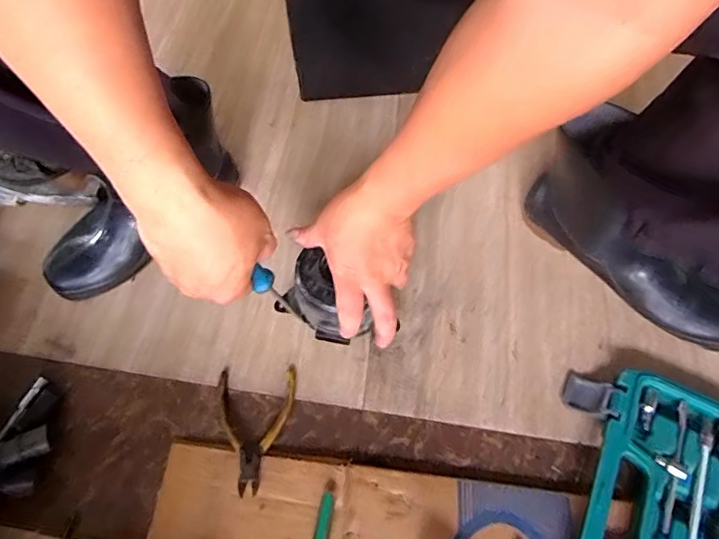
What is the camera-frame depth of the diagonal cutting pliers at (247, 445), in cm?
47.8
